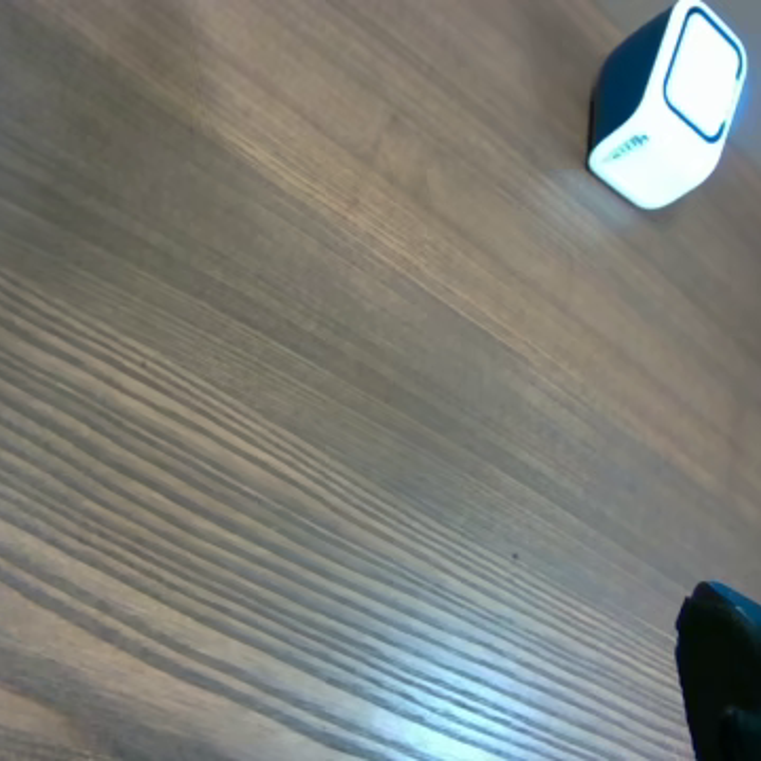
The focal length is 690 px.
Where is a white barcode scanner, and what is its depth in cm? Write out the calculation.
Position in the image: (671, 81)
Endpoints: (598, 80), (730, 124)
Size in pixels = √((730 - 598)² + (124 - 80)²) = 139 px
Actual size ≈ 10.3 cm
Distance = focal length × actual size / size in pixels = 690 × 10.3 / 139 = 51.1 cm
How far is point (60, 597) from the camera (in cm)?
25.8
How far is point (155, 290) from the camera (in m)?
0.309
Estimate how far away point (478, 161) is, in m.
0.456
